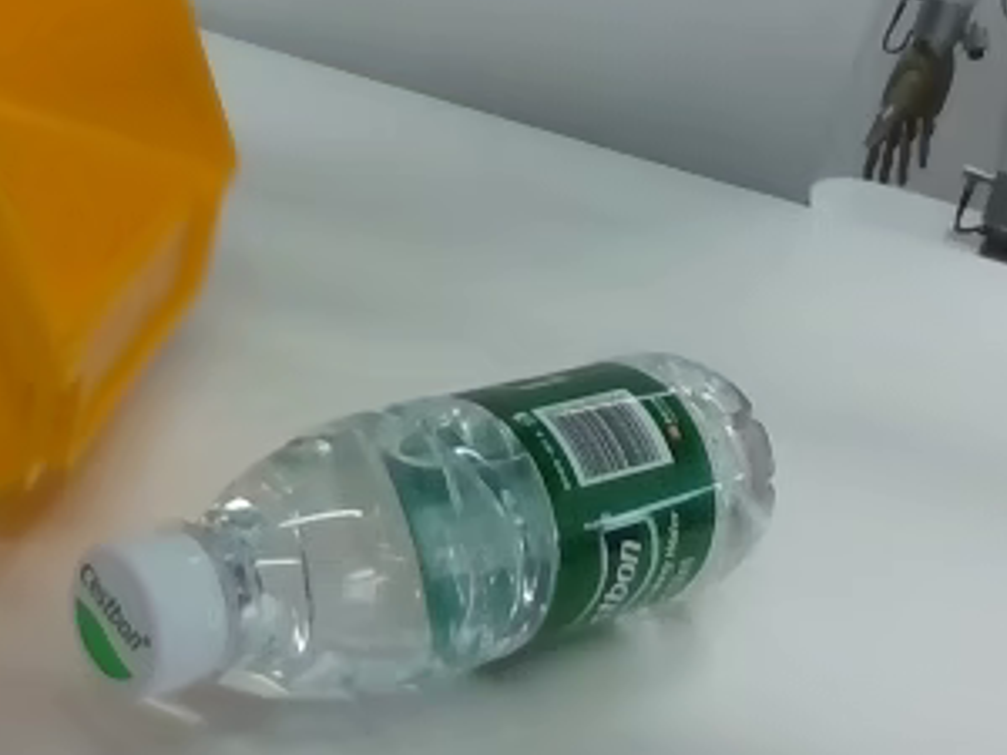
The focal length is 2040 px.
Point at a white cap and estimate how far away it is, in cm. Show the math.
Position in the image: (156, 632)
Opposite edges: (137, 542), (167, 693)
Span in the image = √((167 - 137)² + (693 - 542)²) = 154 px
True span ≈ 2.9 cm
Distance from the camera = focal length · true span / span in the image = 2040 · 2.9 / 154 = 38.4 cm
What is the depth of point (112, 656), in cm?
39.2
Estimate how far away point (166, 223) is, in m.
0.487
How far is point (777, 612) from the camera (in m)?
0.507
